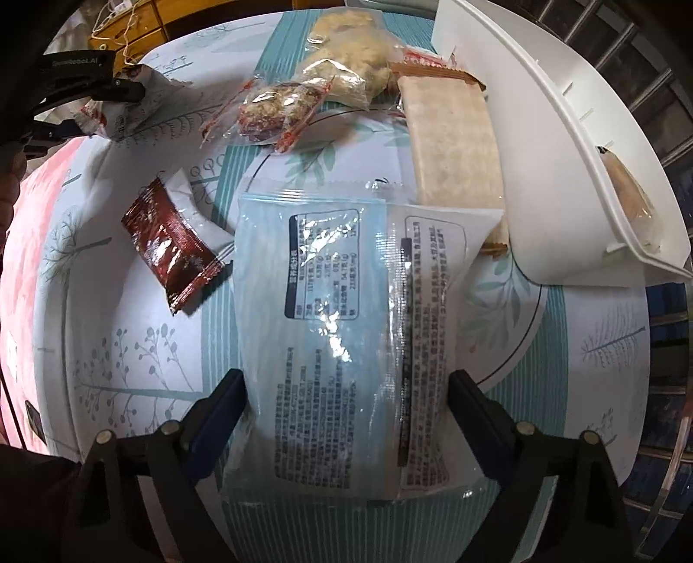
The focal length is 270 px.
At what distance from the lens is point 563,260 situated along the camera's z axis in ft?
0.334

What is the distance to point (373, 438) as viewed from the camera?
9.1cm

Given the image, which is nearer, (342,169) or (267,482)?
(267,482)

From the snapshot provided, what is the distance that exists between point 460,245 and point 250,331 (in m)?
0.093

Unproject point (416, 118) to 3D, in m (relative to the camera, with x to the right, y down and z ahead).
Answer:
(0.037, -0.098, 0.118)

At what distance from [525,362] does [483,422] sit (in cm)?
8.5

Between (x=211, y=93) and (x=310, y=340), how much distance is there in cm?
22.1

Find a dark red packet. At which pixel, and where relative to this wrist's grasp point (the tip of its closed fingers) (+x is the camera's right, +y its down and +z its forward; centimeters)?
(173, 247), offset (-9.0, -6.2, -1.7)

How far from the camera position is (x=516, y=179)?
12.6cm

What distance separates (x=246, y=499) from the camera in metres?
0.106

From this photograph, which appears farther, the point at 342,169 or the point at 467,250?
the point at 342,169

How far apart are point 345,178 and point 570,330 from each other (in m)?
0.181

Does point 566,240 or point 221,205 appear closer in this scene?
point 566,240

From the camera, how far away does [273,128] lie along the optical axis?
0.116 metres

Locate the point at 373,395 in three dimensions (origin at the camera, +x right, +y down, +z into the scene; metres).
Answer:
(0.009, 0.036, 0.094)

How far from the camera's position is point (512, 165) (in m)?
0.128

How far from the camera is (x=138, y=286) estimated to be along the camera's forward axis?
122 mm

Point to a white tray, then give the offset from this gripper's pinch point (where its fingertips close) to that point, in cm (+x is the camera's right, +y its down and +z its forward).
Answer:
[542, 143], offset (10.2, -11.9, -3.4)

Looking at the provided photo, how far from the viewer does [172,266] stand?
0.111m

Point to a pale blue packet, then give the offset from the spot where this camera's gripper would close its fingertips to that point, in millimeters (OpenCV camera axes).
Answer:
(342, 312), offset (-3, -31, -30)
